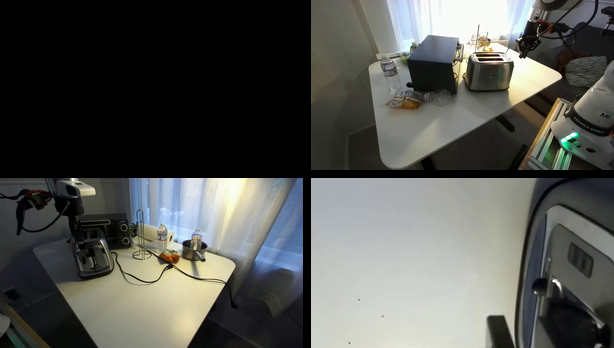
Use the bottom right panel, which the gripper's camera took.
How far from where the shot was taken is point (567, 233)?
0.27 m

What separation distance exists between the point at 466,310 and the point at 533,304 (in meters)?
0.07

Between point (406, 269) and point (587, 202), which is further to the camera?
point (406, 269)

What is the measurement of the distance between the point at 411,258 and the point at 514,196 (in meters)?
0.10

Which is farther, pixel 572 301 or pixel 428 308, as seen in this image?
pixel 428 308

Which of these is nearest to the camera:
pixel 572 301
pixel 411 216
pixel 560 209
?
pixel 572 301

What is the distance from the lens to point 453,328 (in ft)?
1.21

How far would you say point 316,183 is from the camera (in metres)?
0.33

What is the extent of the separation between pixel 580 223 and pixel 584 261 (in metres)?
0.03

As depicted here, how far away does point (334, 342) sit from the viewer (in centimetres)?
36.5

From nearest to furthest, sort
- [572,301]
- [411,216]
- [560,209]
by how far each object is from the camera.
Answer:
[572,301], [560,209], [411,216]

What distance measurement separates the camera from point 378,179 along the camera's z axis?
0.33 metres

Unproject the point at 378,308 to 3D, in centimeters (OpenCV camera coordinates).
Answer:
(-7.6, 4.1, 36.0)

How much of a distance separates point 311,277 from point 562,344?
10.58 inches

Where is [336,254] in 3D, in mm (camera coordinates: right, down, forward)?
(-109, -7, 346)

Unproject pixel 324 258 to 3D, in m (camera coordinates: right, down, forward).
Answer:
(-0.120, -0.004, 0.347)

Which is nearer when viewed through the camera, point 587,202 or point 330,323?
point 587,202

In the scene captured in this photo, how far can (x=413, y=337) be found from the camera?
14.51 inches

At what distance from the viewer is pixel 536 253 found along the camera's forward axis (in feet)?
1.03

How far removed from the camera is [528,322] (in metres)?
0.33

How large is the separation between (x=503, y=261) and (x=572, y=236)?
0.10 m

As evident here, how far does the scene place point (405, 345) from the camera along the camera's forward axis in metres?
0.37

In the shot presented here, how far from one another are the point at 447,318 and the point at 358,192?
5.28 inches
